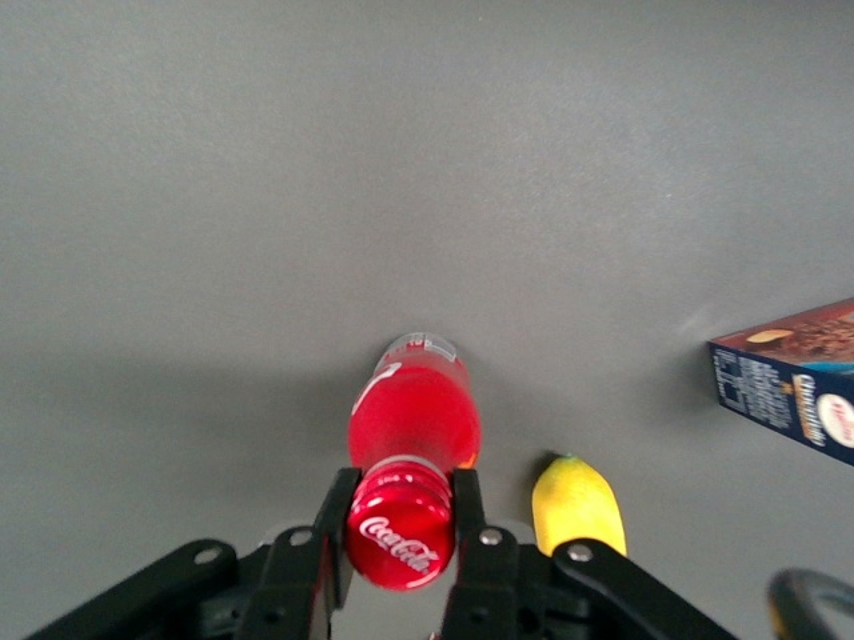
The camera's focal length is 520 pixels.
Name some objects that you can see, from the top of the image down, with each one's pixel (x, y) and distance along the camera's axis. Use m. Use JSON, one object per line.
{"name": "dark blue snack box", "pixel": [793, 376], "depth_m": 0.249}
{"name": "yellow lemon", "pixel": [571, 499], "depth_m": 0.293}

